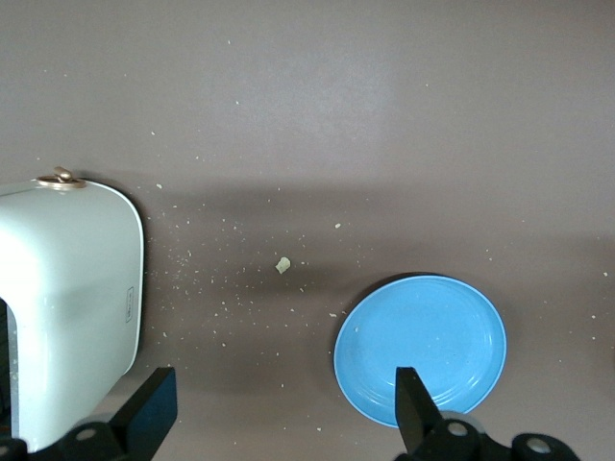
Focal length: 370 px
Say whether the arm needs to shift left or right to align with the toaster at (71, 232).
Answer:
left
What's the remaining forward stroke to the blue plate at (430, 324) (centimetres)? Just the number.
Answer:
26.5
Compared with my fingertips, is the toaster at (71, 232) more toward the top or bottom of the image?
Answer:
top
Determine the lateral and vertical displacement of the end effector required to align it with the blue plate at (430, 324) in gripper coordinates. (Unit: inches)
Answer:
right: 5.9 and down: 2.6
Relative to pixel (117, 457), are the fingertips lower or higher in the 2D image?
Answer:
higher
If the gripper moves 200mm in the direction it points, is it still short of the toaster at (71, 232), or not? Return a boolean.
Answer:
false
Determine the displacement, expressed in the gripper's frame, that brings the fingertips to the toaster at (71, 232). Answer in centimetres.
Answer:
left: 17.5, up: 5.3 and forward: 12.7
